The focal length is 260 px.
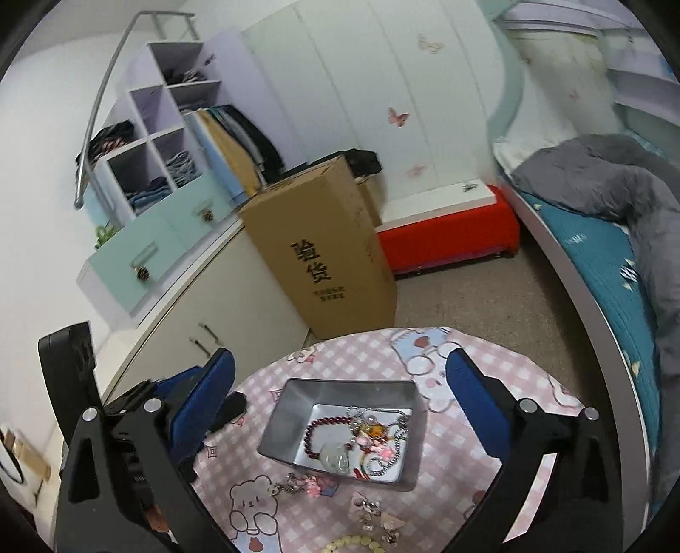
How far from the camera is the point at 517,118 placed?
3.422 feet

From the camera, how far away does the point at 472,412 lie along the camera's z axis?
0.254 feet

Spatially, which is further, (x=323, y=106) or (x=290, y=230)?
(x=323, y=106)

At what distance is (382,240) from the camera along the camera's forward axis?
1379 millimetres

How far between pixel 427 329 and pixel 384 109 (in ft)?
4.54

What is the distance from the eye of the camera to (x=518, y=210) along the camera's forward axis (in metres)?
1.09

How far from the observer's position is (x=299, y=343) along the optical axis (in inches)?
52.67

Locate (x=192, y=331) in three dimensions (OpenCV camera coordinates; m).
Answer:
(-0.497, 0.185, 0.782)

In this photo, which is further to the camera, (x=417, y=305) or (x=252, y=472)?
(x=417, y=305)

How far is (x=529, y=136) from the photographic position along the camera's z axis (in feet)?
3.54

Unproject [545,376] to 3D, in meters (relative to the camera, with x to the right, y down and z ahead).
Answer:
(0.217, 0.104, 0.198)

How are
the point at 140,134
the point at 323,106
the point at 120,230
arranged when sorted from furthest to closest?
1. the point at 323,106
2. the point at 140,134
3. the point at 120,230

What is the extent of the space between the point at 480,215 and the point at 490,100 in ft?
2.34

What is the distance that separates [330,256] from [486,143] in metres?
1.14

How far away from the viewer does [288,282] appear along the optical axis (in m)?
1.23

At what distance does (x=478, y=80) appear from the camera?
3.264ft

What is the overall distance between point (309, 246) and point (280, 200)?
8.99 inches
